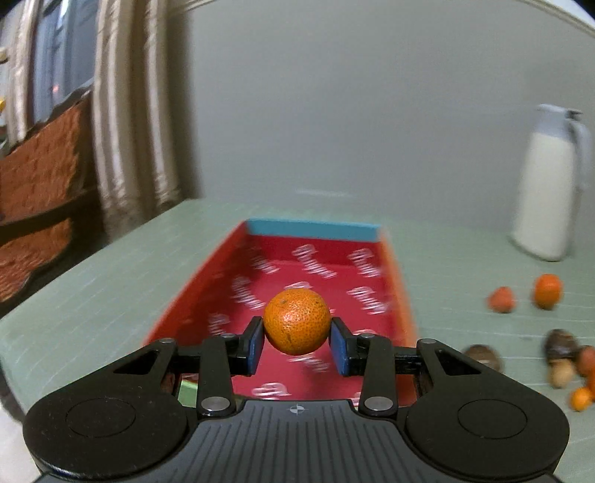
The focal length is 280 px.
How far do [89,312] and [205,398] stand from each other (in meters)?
0.29

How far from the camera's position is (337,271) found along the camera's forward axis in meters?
0.34

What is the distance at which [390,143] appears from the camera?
48.9cm

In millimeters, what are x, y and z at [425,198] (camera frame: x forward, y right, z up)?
(510, 259, 118)

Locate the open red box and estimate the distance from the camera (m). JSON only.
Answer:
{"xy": [324, 268], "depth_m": 0.345}

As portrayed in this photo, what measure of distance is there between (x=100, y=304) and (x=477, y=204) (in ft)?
2.15

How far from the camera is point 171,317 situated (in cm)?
18.6

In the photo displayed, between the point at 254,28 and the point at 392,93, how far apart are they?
1.104 feet

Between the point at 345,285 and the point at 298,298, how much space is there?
0.633 ft

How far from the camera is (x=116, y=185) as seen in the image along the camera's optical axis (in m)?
0.56

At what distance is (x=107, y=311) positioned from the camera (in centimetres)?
26.3

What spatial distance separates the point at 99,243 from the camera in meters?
0.65

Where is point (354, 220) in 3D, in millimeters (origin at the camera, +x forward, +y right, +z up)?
(507, 107, 67)

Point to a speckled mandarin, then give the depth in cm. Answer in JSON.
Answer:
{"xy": [296, 321], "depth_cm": 12.1}

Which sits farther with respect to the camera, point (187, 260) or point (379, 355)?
point (187, 260)

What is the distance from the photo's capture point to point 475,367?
7.0 cm

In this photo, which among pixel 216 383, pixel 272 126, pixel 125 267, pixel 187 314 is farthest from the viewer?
pixel 272 126

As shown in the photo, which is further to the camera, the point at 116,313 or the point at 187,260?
the point at 187,260

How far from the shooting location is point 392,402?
6.1 cm
